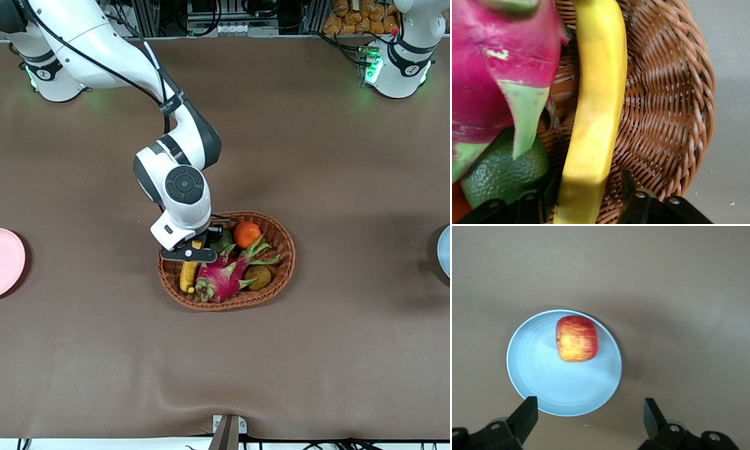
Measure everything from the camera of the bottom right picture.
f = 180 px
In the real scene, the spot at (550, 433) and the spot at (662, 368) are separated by 10.7 inches, point to point.
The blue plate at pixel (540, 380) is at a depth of 13.5 inches.
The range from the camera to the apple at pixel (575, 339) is 10.1 inches.
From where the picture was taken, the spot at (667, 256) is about 11.3 inches away.
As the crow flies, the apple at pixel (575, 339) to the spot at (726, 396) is 12.6 inches.
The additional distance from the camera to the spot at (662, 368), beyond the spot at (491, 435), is 9.6 inches.
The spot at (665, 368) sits 13.4 inches from the camera.
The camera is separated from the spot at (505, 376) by 13.8 inches.
